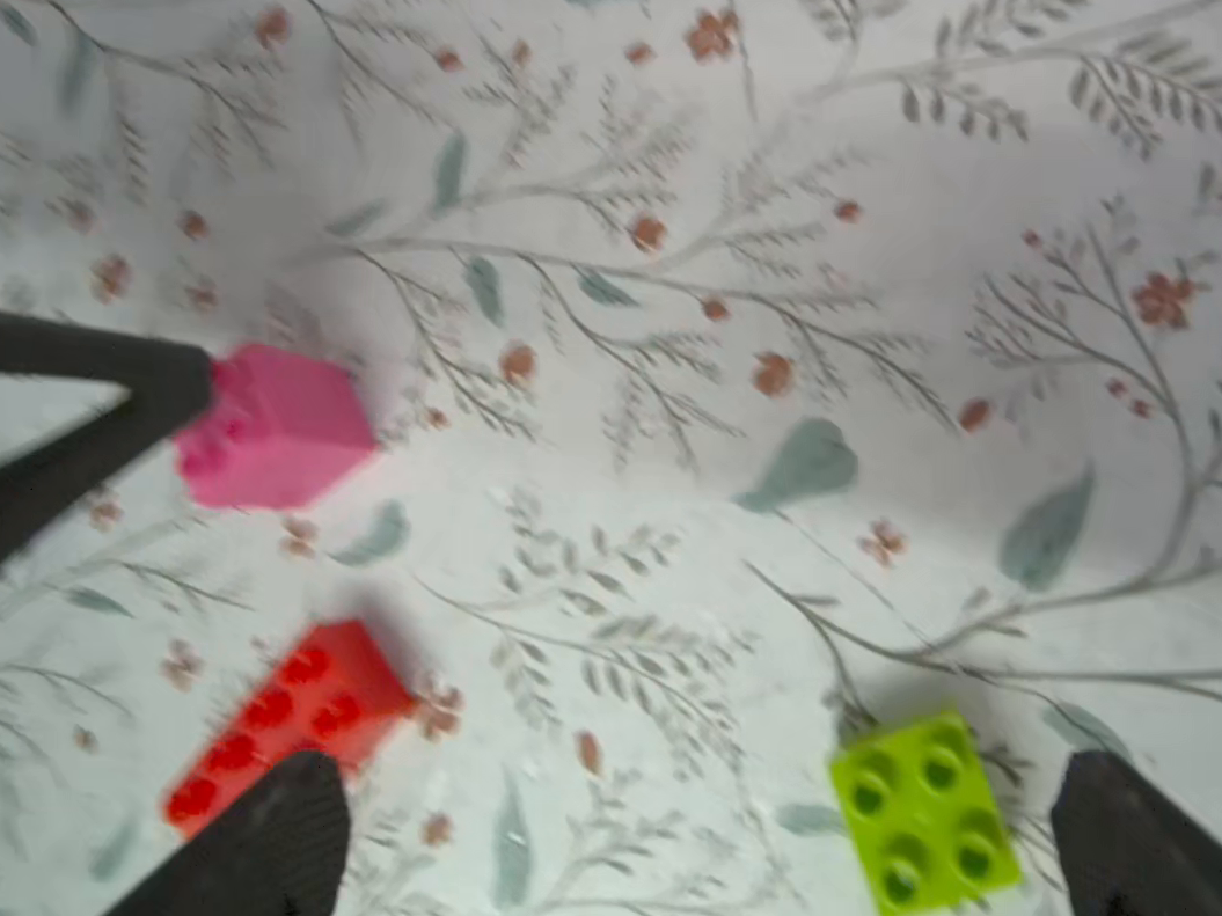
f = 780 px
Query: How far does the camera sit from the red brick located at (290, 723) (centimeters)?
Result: 21.4
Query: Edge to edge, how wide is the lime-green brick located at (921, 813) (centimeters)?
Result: 3.1
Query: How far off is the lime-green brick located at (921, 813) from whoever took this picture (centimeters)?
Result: 16.5
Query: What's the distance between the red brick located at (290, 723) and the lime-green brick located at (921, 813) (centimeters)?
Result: 16.7
